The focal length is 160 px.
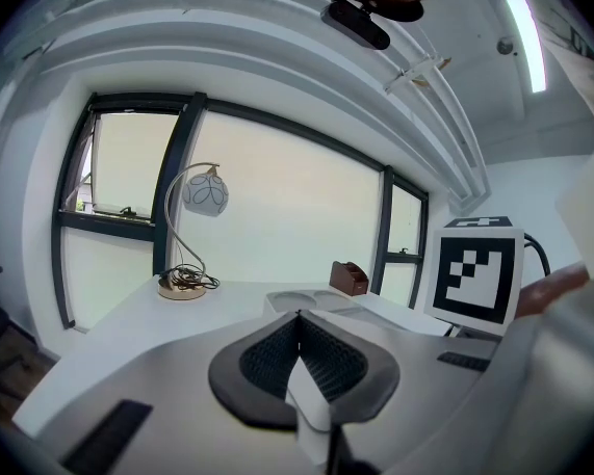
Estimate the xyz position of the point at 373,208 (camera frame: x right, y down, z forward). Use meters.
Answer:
(0.725, -0.274, 1.381)

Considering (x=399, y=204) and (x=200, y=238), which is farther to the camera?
(x=399, y=204)

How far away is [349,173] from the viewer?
1.24 metres

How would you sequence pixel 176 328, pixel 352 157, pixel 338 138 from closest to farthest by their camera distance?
pixel 176 328 < pixel 338 138 < pixel 352 157

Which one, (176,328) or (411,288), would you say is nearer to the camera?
(176,328)

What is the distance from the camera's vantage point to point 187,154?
2.417ft

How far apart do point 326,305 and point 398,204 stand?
1645 mm

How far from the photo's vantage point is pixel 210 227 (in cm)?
86.0

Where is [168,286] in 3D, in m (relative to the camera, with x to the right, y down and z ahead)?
(-0.371, 0.142, 0.367)

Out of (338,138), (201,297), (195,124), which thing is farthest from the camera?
(338,138)

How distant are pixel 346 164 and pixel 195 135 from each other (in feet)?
3.77

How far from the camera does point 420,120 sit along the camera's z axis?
2.780 ft

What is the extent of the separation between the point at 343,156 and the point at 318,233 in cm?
70.6

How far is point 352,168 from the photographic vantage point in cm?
125.7

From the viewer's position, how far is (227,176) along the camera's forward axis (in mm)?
875

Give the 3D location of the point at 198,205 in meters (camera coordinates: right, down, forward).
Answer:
(-0.259, -0.084, 0.367)

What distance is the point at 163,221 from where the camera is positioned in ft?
2.23

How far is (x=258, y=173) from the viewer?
0.95 m

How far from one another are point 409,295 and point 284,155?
7.177 ft

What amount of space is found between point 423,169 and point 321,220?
3.857 ft

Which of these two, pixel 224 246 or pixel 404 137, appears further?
pixel 404 137

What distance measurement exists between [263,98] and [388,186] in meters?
1.27

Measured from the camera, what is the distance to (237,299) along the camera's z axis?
1.464 ft
